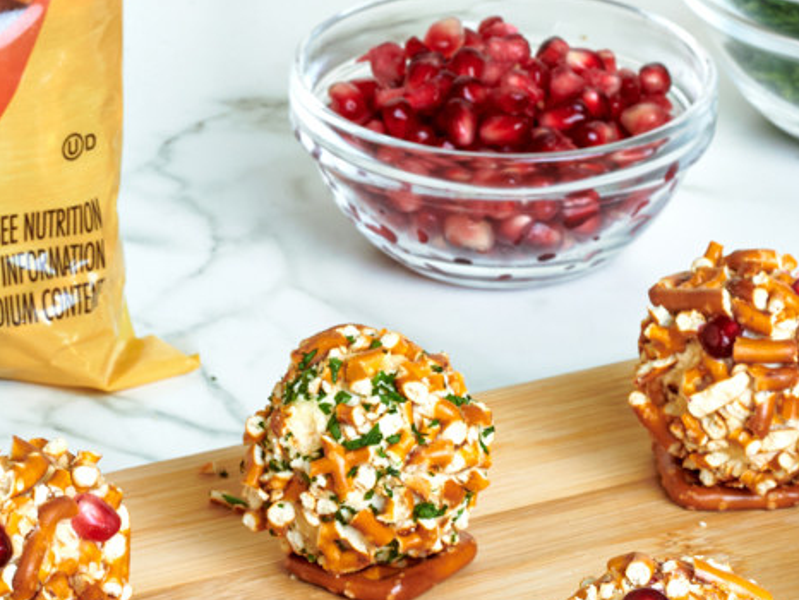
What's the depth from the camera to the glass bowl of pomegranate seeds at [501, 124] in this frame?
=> 98.2 centimeters
